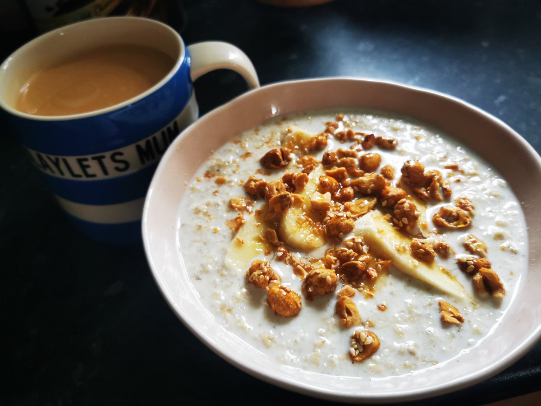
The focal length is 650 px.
<question>What depth does the camera see the porridge @ (354, 243) at in centimetres?</question>
<answer>approx. 24.8 cm</answer>
<question>Tell me the distance from the camera to the caramelised peanut @ (368, 184). I need it in centimetres.</question>
<answer>approx. 27.0 cm</answer>
<question>Report the depth value at the sliced banana @ (402, 253). I need it in centimetres.</question>
<answer>approx. 24.5 cm</answer>
